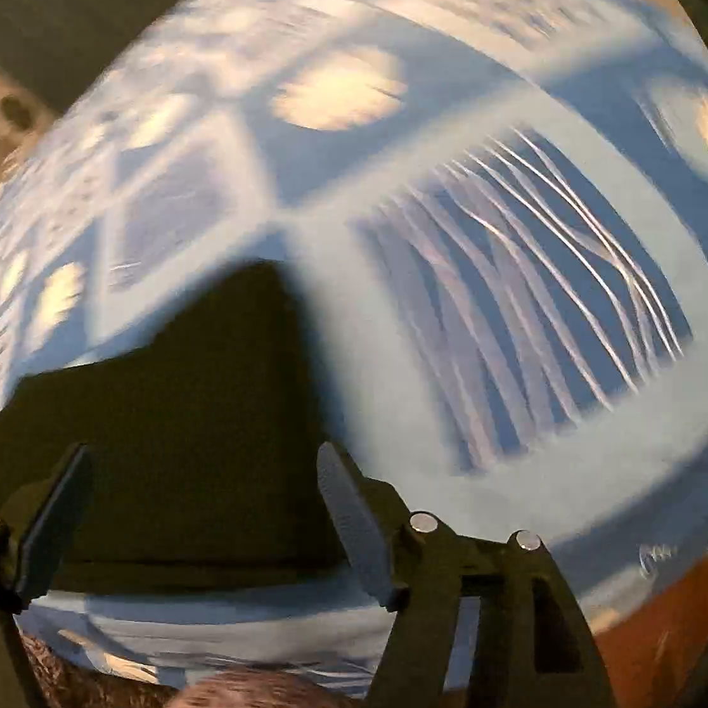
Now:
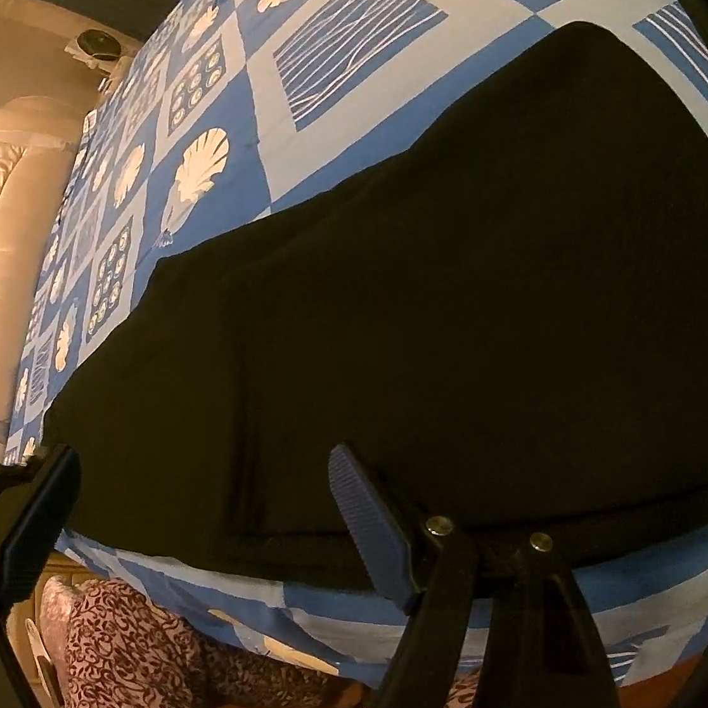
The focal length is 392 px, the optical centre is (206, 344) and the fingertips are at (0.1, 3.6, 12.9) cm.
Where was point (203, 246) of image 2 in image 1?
[51, 374]
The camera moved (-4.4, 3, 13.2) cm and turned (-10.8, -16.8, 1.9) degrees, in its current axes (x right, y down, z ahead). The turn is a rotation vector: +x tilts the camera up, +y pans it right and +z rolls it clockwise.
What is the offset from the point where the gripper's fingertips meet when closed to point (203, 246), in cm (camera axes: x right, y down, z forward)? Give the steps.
In image 1: (51, 374)
Lens distortion: too large to triangulate
Depth ≈ 28.4 cm
Right of the camera ≈ -0.2 cm
Down from the camera ≈ -7.3 cm
Offset = (right, down, depth) - fingertips = (-0.2, -7.3, 28.4) - (0.1, 3.6, 12.9) = (-0.3, -10.9, 15.5) cm
If I closed now, would that point be between the fingertips? no
